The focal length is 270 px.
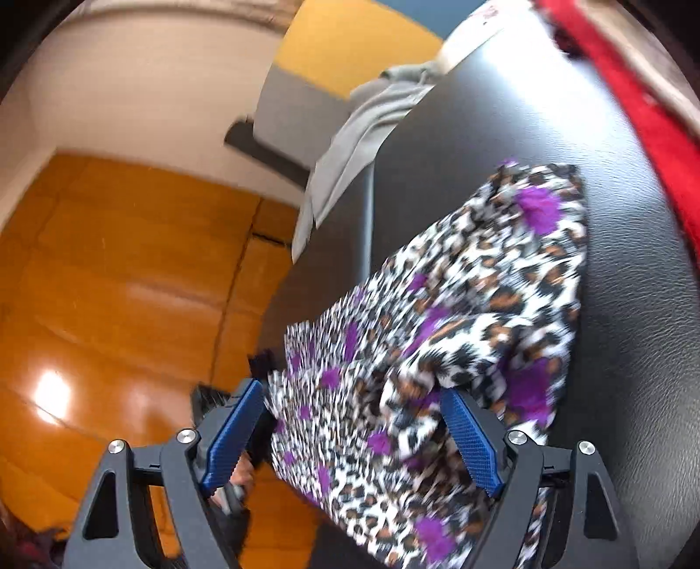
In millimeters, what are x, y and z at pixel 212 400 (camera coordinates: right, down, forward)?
(-230, 160, 394)

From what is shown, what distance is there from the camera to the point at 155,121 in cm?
87.0

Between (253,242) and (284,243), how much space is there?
0.543 ft

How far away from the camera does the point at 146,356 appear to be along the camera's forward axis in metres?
0.894

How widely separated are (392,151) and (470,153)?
0.195 m

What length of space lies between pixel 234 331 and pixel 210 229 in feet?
1.796

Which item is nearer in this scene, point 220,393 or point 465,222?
point 465,222

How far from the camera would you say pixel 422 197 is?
278 millimetres

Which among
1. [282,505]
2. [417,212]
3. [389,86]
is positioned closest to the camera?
[417,212]

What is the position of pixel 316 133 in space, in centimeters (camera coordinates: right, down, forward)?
(-12.2, -63.0, 84.9)

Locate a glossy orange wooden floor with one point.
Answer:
[110,285]

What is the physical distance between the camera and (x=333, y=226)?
0.555 metres

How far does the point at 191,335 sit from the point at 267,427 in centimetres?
82.2

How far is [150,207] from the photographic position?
1077mm

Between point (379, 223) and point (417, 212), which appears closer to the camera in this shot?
point (417, 212)

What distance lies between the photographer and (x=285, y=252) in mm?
1364

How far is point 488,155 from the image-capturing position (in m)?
0.193

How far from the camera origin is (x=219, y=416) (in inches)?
3.29
